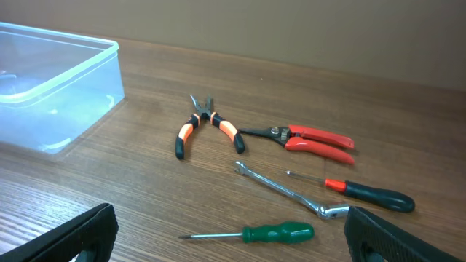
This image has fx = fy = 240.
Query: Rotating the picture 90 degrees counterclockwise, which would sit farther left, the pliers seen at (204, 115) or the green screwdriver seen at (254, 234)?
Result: the pliers
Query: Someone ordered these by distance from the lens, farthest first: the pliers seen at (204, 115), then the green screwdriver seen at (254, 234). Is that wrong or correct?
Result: correct
